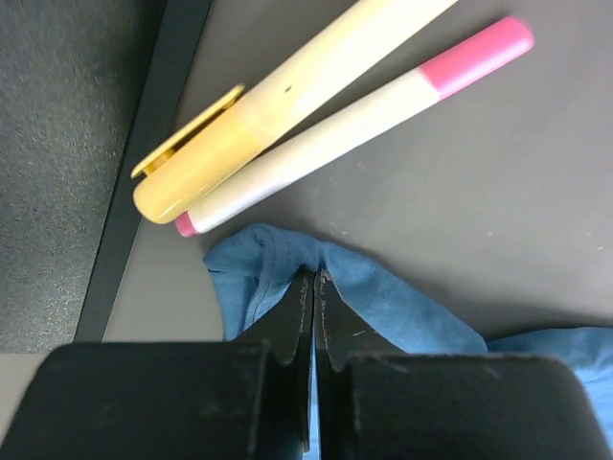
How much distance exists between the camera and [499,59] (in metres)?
0.109

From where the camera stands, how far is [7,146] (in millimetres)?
107

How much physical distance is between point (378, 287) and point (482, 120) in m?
0.076

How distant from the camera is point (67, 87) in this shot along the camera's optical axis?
0.334ft

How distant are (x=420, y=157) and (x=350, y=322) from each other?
7.1 cm

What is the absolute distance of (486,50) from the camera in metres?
0.108

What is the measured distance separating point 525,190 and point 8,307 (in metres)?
0.207

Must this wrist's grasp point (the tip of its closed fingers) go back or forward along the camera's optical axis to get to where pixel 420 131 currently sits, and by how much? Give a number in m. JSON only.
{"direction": "back", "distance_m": 0.021}

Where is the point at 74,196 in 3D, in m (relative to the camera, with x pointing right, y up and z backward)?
(-0.077, 0.011, -0.121)

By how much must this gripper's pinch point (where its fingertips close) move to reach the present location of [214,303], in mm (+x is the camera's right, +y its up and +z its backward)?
(-43, -12, -11)

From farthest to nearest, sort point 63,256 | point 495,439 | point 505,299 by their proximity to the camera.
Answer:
1. point 505,299
2. point 63,256
3. point 495,439

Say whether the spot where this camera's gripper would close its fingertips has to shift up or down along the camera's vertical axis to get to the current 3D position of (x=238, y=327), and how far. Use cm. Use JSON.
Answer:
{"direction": "down", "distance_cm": 2.0}

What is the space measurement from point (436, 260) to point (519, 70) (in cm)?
8.1

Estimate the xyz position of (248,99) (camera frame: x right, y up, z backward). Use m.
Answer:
(-0.017, 0.035, -0.099)

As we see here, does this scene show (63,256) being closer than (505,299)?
Yes

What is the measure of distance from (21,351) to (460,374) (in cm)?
18.5

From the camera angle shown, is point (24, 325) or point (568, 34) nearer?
point (568, 34)

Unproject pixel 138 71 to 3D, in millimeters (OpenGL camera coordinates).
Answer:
(-48, 44, -103)

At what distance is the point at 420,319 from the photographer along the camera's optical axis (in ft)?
0.552

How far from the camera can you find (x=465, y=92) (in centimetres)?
12.3

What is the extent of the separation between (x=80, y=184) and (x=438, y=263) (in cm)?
14.2

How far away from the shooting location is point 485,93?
12.3cm

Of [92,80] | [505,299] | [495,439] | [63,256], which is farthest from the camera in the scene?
[505,299]

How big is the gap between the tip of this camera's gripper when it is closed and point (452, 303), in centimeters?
8.0

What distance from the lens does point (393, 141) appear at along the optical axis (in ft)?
0.423

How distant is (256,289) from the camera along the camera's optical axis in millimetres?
144

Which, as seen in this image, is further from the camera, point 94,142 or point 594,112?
point 594,112
